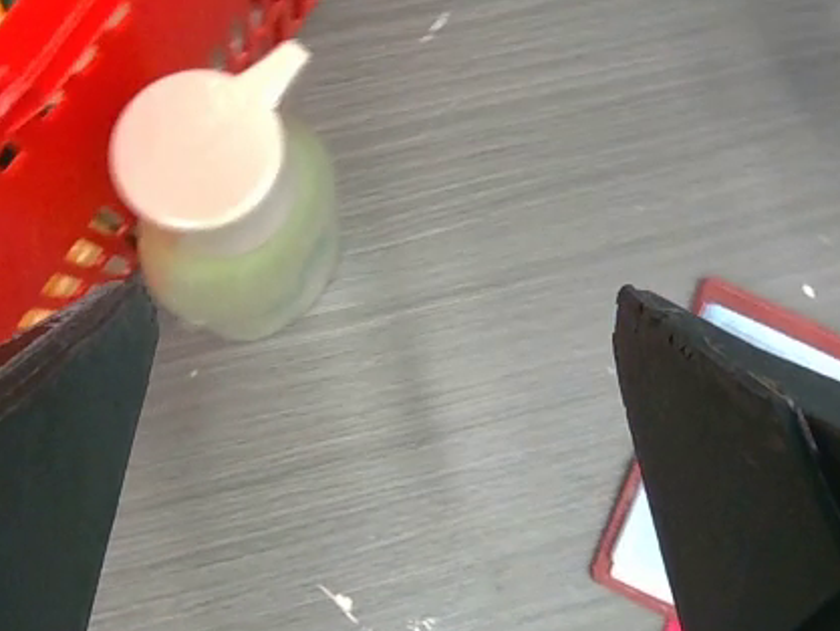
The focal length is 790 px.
(1) Suppose a robot labels objects in order along a horizontal pass, and the card at (629, 559) gets an earlier label than the pale green bottle at (226, 184). Did it start at the left or right?
Solution: right
(2) When the card at (629, 559) is dragged toward the photo's centre, which side of it trails, left or right?
Solution: right
(3) If a flash went off at the camera, which object would its light reach last, the pale green bottle at (226, 184) or the card at (629, 559)?
Solution: the card
(4) Would a rule saying the gripper must be to the left of the pale green bottle at (226, 184), in the camera's view, be satisfied?
Solution: no
(5) To drag a selection box from the center of the card at (629, 559) to the center of the pale green bottle at (226, 184) in top-origin pixel coordinates, would the y displacement be negative or positive?
Solution: negative
